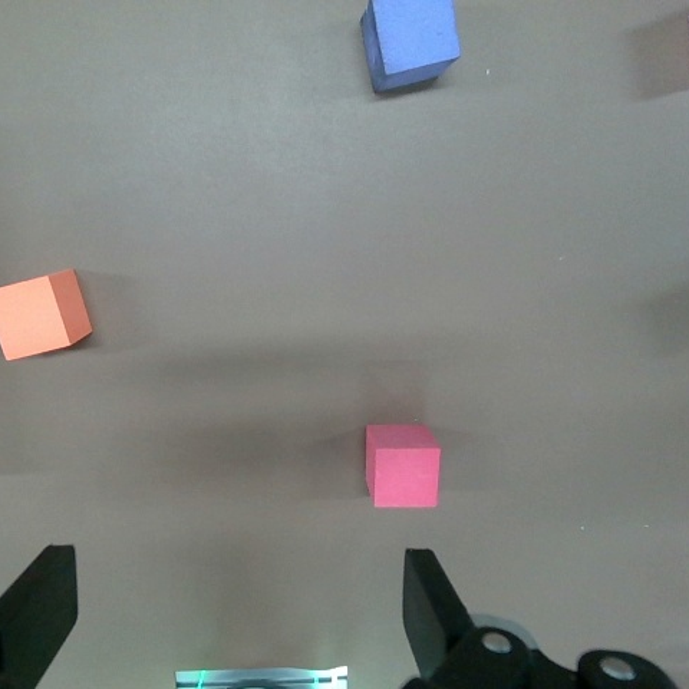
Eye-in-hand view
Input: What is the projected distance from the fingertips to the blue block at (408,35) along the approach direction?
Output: I'd say 0.280m.
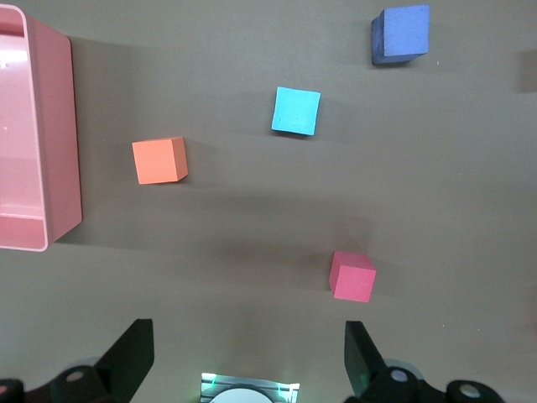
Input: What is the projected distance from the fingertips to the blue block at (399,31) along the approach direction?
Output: I'd say 0.287m.
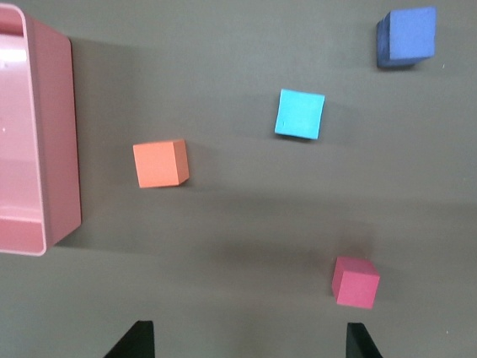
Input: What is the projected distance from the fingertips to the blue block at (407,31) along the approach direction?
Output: I'd say 0.281m.
